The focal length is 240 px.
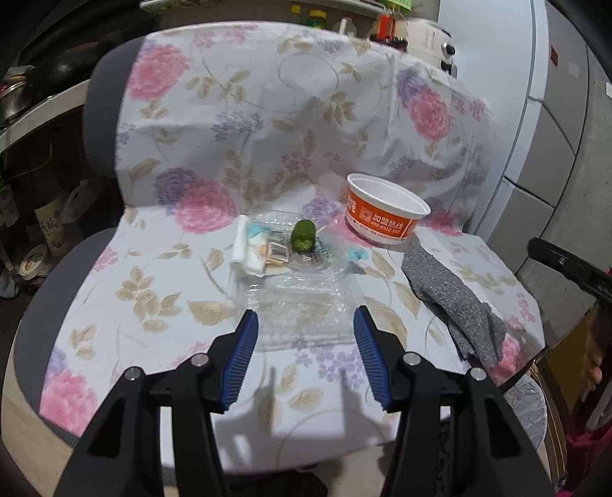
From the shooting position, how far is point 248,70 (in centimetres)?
25.6

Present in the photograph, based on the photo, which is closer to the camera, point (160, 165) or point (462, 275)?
point (160, 165)

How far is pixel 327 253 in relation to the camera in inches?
12.24

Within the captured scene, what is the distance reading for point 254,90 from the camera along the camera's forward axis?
0.271m

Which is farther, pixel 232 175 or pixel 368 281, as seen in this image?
pixel 232 175

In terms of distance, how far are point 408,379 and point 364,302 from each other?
0.595ft

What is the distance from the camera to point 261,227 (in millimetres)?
314

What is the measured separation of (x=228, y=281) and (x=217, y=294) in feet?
0.070

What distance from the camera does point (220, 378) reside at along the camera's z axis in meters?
0.069

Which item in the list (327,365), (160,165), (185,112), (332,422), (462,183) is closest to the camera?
(332,422)

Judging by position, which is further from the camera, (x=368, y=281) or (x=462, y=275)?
(x=462, y=275)

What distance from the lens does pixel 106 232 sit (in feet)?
0.964

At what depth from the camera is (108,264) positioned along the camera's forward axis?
9.59 inches

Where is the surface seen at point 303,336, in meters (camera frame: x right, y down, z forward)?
(-0.002, 0.071, 0.206)

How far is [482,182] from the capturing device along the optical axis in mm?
422

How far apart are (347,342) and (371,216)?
7.43 inches

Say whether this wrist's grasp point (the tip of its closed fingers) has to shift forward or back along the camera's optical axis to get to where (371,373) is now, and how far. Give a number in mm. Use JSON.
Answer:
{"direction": "back", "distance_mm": 48}

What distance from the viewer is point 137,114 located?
24.0 centimetres

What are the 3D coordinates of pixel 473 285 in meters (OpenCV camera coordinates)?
(0.277, 0.045, 0.314)

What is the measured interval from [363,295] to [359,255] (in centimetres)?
7.9

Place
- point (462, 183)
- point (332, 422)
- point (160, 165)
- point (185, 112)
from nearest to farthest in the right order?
point (332, 422), point (185, 112), point (160, 165), point (462, 183)

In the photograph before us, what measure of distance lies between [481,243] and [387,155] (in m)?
0.300

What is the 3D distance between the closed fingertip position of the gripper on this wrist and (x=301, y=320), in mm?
93

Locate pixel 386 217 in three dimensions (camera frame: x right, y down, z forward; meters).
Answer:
(0.113, -0.056, 0.314)

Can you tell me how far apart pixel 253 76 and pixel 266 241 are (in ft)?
0.807

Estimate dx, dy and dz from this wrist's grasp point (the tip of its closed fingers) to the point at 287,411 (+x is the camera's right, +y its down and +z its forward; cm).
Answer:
(-1.4, 8.4, 2.3)

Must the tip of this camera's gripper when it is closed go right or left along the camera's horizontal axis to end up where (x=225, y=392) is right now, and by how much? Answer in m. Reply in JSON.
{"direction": "left", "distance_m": 0.026}
